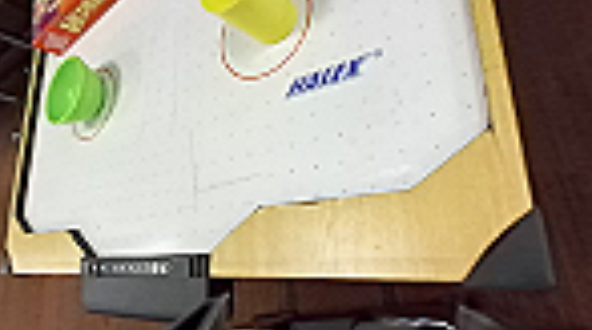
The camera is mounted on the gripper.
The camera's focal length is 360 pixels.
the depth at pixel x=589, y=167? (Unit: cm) 79.1 cm
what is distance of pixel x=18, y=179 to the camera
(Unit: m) 0.662 m
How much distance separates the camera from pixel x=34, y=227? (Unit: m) 0.588 m
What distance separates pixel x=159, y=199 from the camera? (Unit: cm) 42.8 cm
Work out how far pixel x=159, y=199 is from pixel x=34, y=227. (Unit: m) 0.318 m
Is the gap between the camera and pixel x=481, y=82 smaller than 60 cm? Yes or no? Yes
